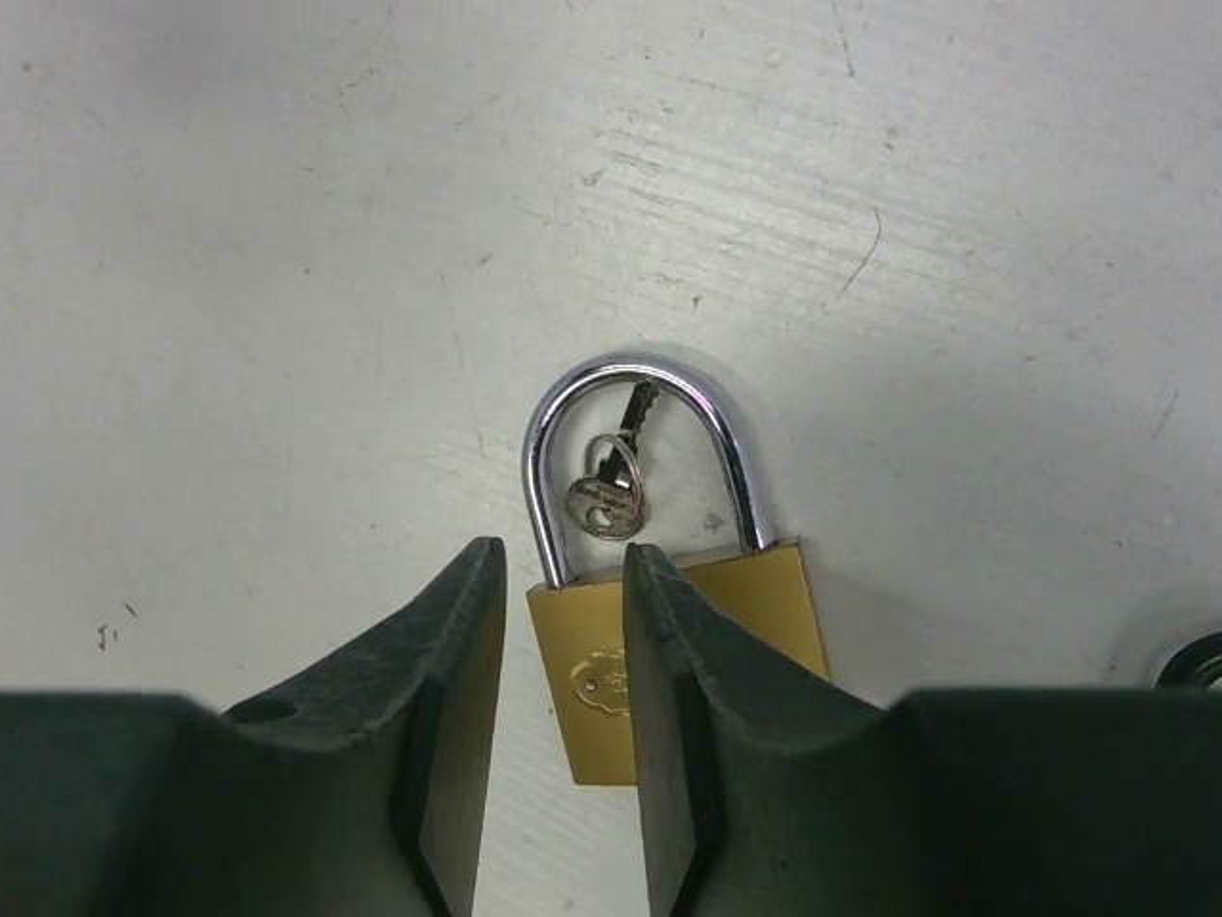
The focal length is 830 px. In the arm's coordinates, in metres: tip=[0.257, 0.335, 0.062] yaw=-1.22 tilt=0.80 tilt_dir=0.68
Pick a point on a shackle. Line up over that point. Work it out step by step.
Shackle: pixel (682, 381)
Going straight down, the gripper lands at: (635, 506)
Error right in the picture ≈ 0.011 m
Error up in the picture ≈ 0.030 m
Picture right, in the arm's axes = (cos(yaw), sin(yaw)) = (cos(-1.22), sin(-1.22)) = (0.344, -0.939)
Picture up, in the arm's axes = (-sin(yaw), cos(yaw)) = (0.939, 0.344)
Move = error right × picture right + error up × picture up = 0.011 × (0.344, -0.939) + 0.030 × (0.939, 0.344) = (0.032, 0.000) m
Goal = tip + move = (0.257, 0.335) + (0.032, 0.000) = (0.289, 0.335) m
Distance to move = √(0.032² + 0.000²) = 0.032 m
Already lined up (within 0.02 m)? 0.032 ≥ 0.02, so no
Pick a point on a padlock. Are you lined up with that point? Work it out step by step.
Padlock: pixel (755, 581)
Going straight down, the gripper lands at: (635, 506)
Error right in the picture ≈ 0.029 m
Error up in the picture ≈ -0.013 m
Picture right, in the arm's axes = (cos(yaw), sin(yaw)) = (cos(-1.22), sin(-1.22)) = (0.344, -0.939)
Picture up, in the arm's axes = (-sin(yaw), cos(yaw)) = (0.939, 0.344)
Move = error right × picture right + error up × picture up = 0.029 × (0.344, -0.939) + (-0.013) × (0.939, 0.344) = (-0.002, -0.032) m
Goal = tip + move = (0.257, 0.335) + (-0.002, -0.032) = (0.255, 0.303) m
Distance to move = √((-0.002)² + (-0.032)²) = 0.032 m
Lined up (within 0.02 m)? 0.032 ≥ 0.02, so no
